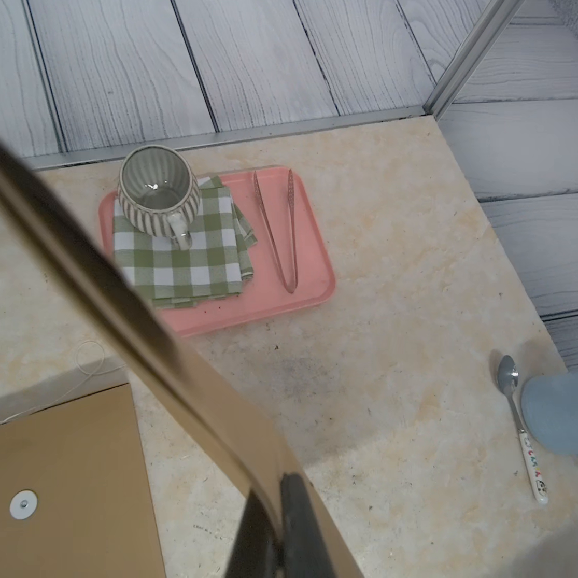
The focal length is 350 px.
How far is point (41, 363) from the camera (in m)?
0.408
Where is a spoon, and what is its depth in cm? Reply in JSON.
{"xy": [506, 369], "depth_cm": 50.7}
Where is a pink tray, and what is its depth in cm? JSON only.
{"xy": [264, 300], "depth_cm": 48.1}
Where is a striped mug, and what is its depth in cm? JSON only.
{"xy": [157, 183], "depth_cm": 45.5}
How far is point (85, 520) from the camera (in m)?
0.365
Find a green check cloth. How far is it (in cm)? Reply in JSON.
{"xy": [174, 276], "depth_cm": 45.7}
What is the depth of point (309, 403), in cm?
44.7
